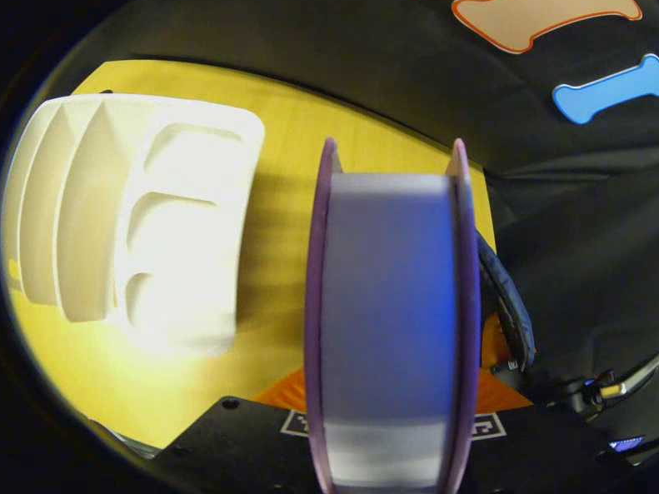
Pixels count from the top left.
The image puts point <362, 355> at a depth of 0.078 meters.
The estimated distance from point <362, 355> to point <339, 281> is 0.028 meters.
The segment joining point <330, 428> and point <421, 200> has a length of 0.099 meters.
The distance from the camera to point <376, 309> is 0.080 meters.
